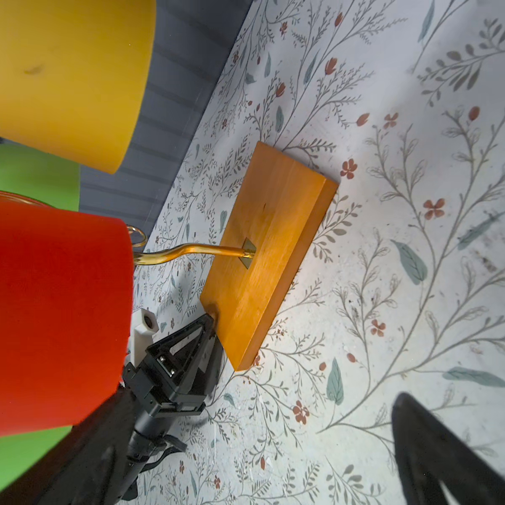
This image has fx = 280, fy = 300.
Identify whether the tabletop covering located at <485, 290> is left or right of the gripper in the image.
right
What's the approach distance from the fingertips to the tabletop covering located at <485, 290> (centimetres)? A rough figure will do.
about 7 cm
